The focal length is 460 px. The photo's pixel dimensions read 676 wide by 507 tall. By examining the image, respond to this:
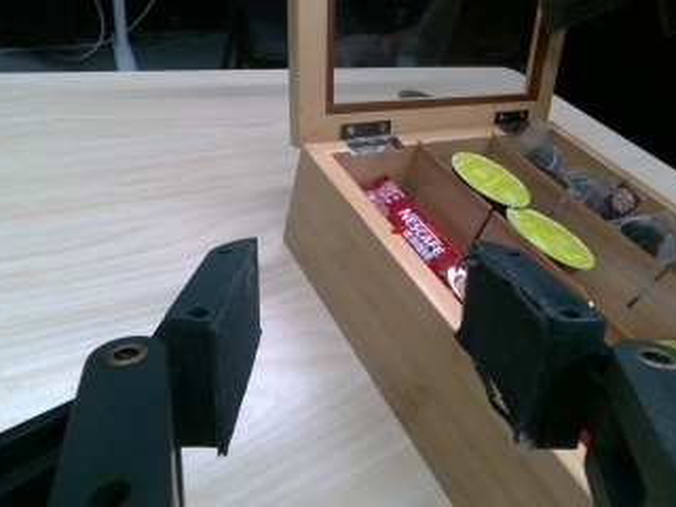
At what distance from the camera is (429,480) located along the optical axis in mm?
213

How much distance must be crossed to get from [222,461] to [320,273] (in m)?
0.12

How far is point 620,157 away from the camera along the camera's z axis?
1.756ft

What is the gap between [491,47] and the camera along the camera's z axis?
33.5 centimetres

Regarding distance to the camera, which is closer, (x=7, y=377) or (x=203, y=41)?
(x=7, y=377)

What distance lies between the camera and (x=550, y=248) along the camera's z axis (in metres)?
0.24

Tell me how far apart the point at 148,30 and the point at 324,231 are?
2171 mm

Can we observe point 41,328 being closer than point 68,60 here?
Yes

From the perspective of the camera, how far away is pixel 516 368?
3.25 inches

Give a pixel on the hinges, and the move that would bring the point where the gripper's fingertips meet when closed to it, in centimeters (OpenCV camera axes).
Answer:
[364, 129], offset (0.9, -8.2, 16.9)

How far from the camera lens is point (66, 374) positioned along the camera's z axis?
0.21 meters

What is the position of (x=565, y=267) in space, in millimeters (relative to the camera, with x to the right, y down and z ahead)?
(116, 7, 237)

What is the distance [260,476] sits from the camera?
19.7 centimetres

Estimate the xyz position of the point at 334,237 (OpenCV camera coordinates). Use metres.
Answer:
(-0.002, -0.009, 0.249)

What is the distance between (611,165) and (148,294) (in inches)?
12.77

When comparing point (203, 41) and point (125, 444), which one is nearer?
point (125, 444)

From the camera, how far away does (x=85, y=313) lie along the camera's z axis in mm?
233

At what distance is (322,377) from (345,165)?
12.1 cm
